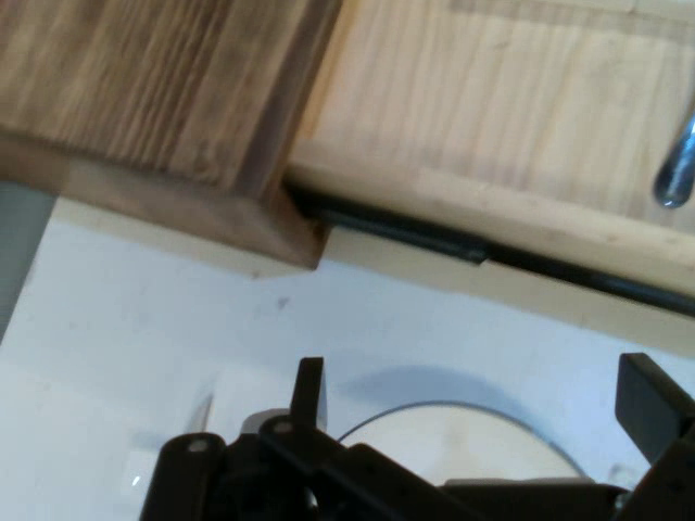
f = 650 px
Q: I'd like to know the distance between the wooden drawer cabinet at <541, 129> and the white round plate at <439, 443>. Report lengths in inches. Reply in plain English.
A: Looks like 7.9 inches.
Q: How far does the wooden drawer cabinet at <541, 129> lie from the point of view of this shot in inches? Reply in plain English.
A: Estimated at 16.2 inches.
